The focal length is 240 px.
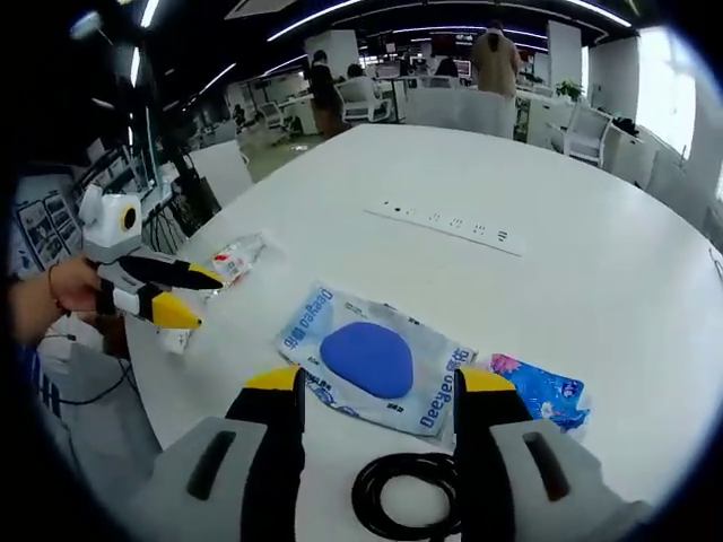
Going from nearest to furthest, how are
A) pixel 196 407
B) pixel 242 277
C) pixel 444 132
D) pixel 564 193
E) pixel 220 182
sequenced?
pixel 196 407
pixel 242 277
pixel 564 193
pixel 444 132
pixel 220 182

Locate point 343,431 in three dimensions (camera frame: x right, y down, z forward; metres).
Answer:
(-0.031, 0.174, 0.199)

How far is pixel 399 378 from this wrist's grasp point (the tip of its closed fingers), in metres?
0.12

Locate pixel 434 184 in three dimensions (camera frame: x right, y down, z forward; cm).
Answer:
(13.2, -17.2, 49.6)

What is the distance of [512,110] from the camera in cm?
181.2

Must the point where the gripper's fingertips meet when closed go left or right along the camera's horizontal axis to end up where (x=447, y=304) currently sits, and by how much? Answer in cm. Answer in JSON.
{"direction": "right", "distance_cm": 8.2}

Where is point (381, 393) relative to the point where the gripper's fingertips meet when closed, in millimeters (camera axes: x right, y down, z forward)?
(-4, 78, 89)

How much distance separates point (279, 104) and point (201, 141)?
5.859 ft

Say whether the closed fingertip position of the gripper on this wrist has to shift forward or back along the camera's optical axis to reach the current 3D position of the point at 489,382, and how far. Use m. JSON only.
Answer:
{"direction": "back", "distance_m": 0.050}

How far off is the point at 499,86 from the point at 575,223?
7.356ft

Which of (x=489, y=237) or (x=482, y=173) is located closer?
(x=489, y=237)

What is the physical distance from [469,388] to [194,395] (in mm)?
362

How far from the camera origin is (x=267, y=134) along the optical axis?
158.27 inches

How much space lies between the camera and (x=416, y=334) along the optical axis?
0.835 feet

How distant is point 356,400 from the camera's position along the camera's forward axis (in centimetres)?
21.8

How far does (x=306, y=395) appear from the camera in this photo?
0.23 meters

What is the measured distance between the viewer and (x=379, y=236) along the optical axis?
399 millimetres

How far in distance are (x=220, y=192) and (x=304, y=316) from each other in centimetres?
202.8

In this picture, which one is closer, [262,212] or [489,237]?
[489,237]

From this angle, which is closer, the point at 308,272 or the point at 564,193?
the point at 308,272

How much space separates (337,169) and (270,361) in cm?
53.2

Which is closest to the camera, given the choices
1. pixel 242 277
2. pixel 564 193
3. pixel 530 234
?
pixel 530 234

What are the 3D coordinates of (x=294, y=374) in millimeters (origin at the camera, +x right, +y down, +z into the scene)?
(-36, 51, 95)

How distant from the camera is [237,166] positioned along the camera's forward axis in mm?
1764

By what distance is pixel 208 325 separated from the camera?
1.034 feet

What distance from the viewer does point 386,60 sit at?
99.15 inches

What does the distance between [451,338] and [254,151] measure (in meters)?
4.96
